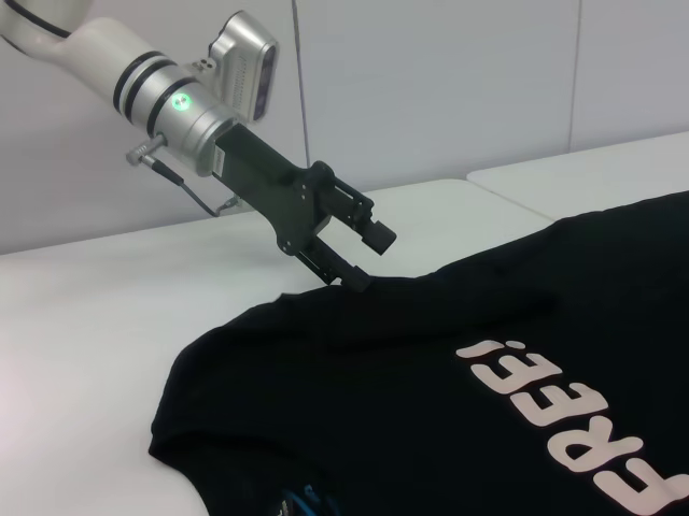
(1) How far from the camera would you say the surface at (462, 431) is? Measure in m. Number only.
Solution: 0.376
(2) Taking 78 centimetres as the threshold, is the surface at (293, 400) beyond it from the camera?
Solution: No
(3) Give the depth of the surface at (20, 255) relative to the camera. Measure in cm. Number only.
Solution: 69.3
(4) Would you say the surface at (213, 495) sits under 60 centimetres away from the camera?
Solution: Yes
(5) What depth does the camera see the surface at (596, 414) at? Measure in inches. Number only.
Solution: 15.1
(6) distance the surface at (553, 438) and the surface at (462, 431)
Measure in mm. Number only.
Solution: 50
